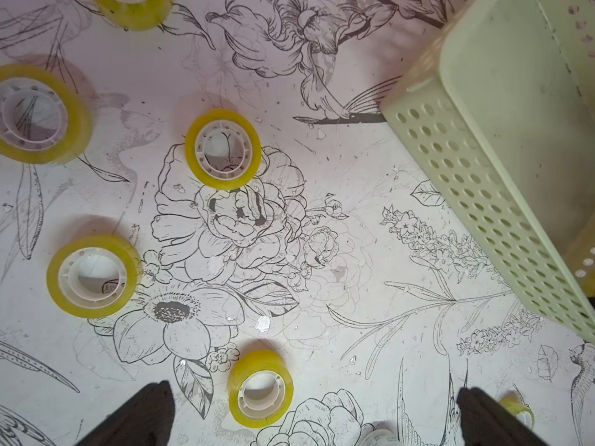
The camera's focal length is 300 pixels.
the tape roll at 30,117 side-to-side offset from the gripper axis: left: 16.8 centimeters
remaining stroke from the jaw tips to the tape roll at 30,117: 12.4 centimeters
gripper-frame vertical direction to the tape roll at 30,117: up
